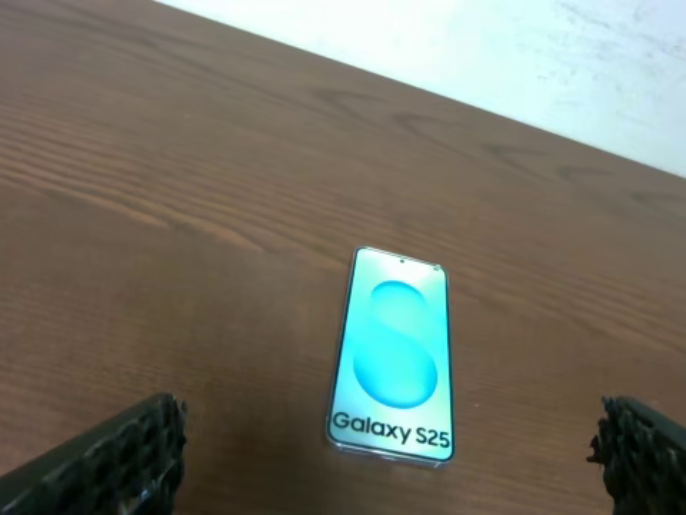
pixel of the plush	Plush not found.
